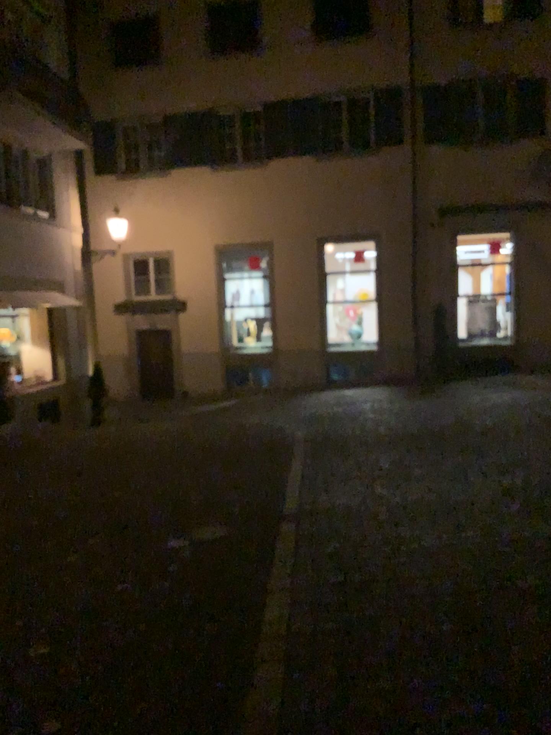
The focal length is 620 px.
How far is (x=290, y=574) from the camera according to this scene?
4.16 meters

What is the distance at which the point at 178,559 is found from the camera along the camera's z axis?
4535 millimetres

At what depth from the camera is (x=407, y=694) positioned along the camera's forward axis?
8.72 ft

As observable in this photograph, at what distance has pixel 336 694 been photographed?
270cm

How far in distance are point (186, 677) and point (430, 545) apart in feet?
7.24

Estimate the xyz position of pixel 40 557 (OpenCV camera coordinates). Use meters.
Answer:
(-1.71, 1.45, 4.55)

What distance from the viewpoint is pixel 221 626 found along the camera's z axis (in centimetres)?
344

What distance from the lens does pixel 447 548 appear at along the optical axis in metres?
4.39

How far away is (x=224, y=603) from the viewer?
373 cm

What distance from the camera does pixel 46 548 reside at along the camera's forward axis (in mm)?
4727

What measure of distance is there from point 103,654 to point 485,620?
200 cm

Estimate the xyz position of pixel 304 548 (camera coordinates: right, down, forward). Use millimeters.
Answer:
(224, 1412, 4641)

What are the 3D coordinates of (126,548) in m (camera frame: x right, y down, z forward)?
(-1.14, 1.45, 4.77)

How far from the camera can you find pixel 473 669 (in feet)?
9.34

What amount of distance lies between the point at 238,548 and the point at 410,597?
1526mm
